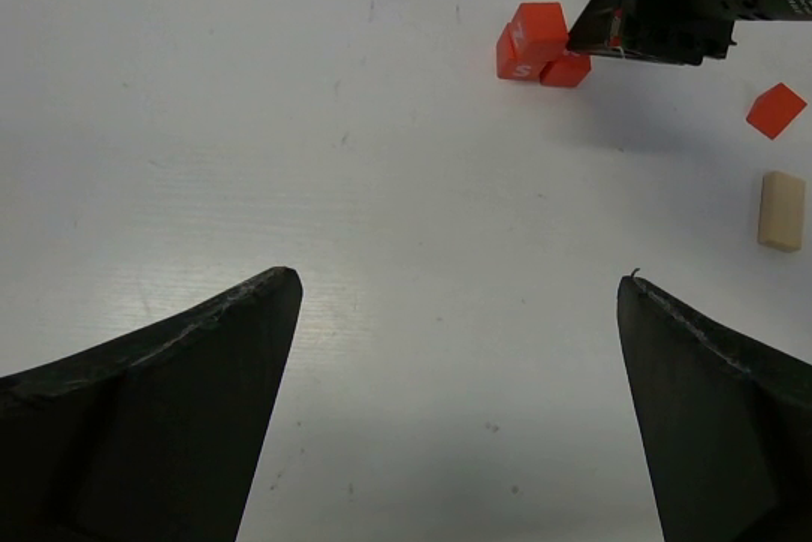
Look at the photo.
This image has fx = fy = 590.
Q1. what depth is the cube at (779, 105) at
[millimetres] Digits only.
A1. 473

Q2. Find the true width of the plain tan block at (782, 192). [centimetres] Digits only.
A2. 3.4

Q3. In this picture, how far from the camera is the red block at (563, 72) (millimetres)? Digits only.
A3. 424

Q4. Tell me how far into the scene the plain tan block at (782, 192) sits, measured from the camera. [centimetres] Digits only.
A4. 46.0

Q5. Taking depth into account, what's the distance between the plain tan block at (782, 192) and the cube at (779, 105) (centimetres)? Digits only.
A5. 7.2

